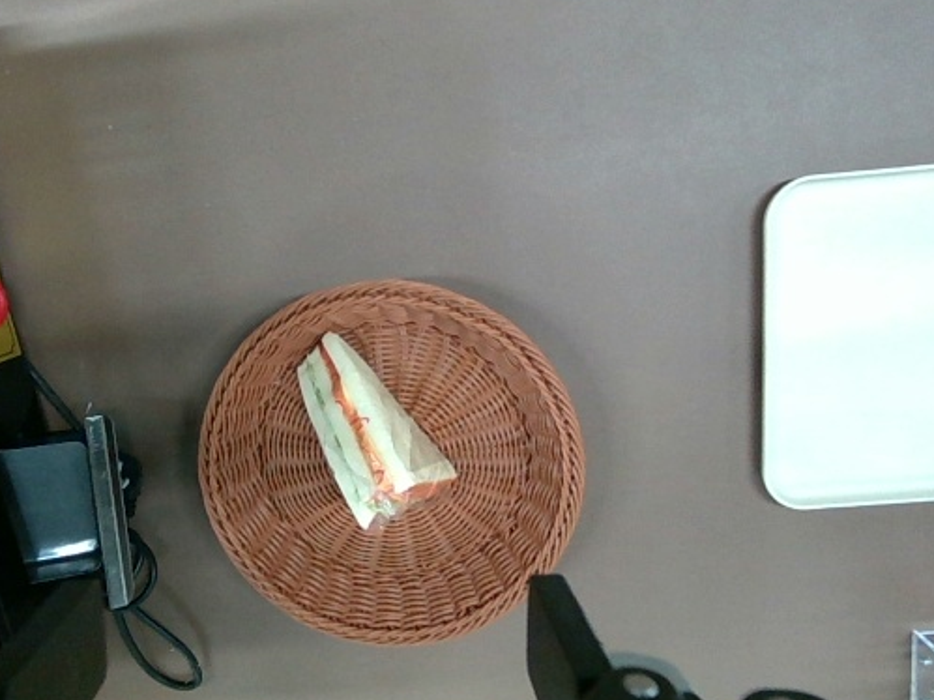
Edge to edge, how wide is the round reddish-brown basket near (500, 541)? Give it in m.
approximately 0.292 m
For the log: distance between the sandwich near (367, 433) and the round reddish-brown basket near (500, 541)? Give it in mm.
approximately 173 mm
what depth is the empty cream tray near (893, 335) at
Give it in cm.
approximately 56.1 cm
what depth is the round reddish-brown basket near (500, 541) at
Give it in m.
approximately 0.593 m
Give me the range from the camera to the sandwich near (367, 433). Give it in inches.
approximately 19.5 in
